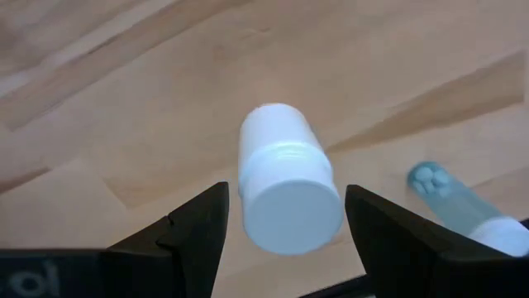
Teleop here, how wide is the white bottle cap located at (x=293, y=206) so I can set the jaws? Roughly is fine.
I'd put it at 4 centimetres.
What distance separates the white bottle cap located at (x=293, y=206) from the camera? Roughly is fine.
The camera is 10 centimetres from the white bottle cap located at (x=293, y=206).
